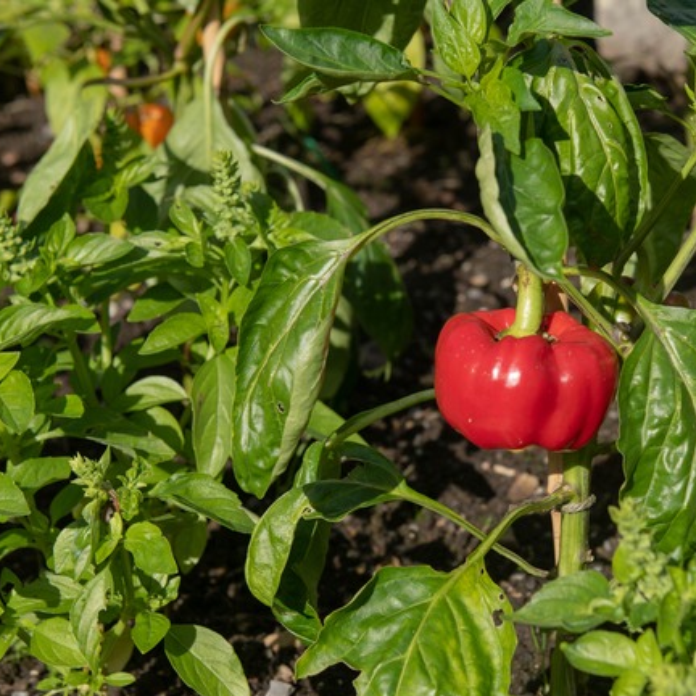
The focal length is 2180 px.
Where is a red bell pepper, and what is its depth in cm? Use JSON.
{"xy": [524, 381], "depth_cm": 101.2}
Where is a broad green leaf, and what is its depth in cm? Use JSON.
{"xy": [284, 355], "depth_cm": 102.0}
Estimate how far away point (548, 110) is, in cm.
101.2
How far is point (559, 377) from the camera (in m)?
1.018
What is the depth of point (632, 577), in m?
0.921
